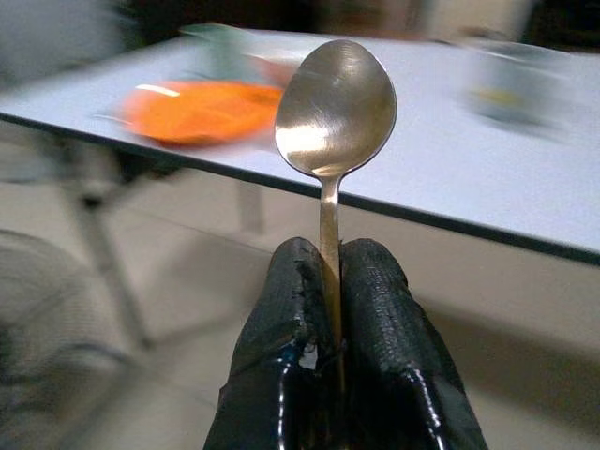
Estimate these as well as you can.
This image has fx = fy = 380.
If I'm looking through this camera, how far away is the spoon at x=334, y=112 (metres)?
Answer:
0.128 metres
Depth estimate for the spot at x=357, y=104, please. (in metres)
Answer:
0.127 metres
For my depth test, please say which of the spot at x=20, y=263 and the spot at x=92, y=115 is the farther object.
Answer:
the spot at x=20, y=263
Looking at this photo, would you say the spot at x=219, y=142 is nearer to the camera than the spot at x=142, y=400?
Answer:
yes
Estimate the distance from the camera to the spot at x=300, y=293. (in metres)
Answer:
0.068 metres
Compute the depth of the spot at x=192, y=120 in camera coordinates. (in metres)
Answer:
0.497 metres
